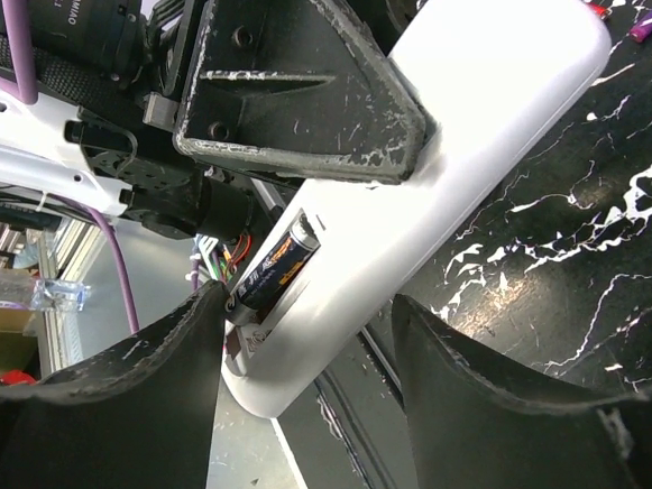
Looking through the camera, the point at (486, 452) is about 7.3 cm away.
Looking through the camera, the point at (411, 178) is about 9.6 cm away.
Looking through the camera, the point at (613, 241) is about 27.4 cm away.
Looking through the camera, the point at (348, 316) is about 11.5 cm away.
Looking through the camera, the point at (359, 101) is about 9.9 cm away.
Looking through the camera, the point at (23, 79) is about 18.1 cm away.
